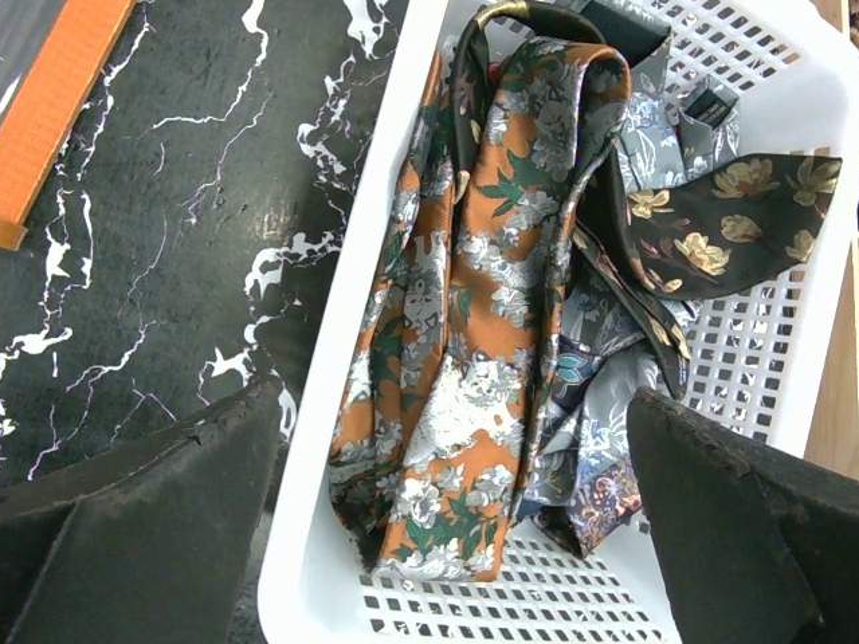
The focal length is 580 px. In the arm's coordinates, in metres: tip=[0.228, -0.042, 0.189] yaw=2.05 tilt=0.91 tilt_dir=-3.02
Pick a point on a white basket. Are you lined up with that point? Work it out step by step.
White basket: pixel (761, 43)
Going straight down, the gripper lands at: (358, 361)
Offset right in the image ≈ 0.215 m
Offset up in the image ≈ 0.163 m
Image right, in the arm's axes = (cos(yaw), sin(yaw)) = (cos(2.05), sin(2.05)) = (-0.461, 0.887)
Image up, in the arm's axes = (-sin(yaw), cos(yaw)) = (-0.887, -0.461)
Move = offset right × image right + offset up × image up = 0.215 × (-0.461, 0.887) + 0.163 × (-0.887, -0.461) = (-0.244, 0.116) m
Target = tip + move = (0.228, -0.042) + (-0.244, 0.116) = (-0.016, 0.074) m
Distance to move = √((-0.244)² + 0.116²) = 0.270 m
Lined up (within 0.02 m)? 0.270 ≥ 0.02, so no
